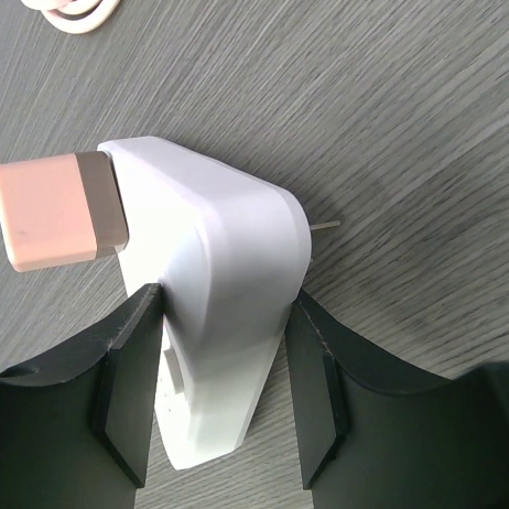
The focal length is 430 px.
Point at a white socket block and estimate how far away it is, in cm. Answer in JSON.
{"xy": [221, 236], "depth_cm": 10.9}
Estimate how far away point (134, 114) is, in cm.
23.8
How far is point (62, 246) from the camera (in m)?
0.165
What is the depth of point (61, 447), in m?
0.062
